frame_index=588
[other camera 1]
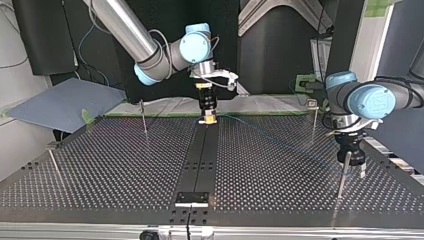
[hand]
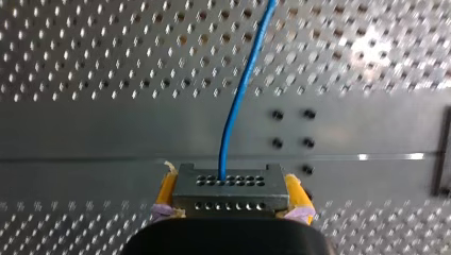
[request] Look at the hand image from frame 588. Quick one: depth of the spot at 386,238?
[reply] 34.9 cm
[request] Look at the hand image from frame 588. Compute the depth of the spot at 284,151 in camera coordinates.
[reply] 32.2 cm
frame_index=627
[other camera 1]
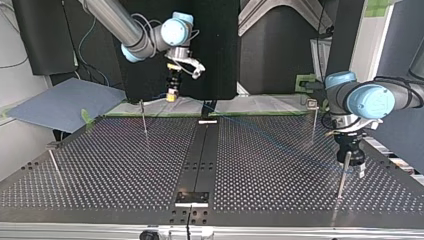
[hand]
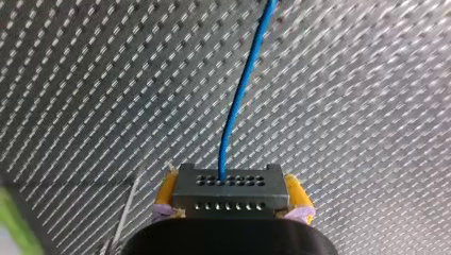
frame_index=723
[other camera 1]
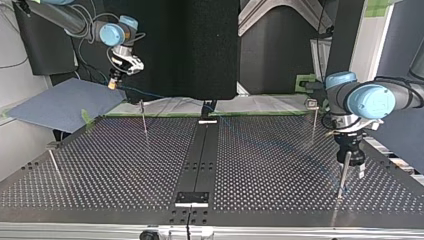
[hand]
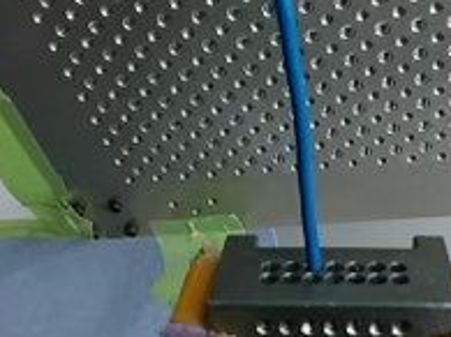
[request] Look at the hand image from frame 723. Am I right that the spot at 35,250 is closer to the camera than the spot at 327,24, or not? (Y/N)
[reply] N
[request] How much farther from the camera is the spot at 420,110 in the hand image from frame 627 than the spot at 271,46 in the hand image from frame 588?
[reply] 7.7 cm
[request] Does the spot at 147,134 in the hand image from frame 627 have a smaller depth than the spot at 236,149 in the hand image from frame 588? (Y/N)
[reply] N
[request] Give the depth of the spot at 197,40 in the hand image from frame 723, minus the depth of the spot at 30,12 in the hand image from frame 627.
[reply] 9.2 cm
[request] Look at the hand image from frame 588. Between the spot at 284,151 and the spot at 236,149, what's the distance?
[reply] 4.8 cm
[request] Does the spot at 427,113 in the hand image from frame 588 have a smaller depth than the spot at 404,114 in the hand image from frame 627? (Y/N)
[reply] Y
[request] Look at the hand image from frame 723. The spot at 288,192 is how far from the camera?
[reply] 50.2 cm
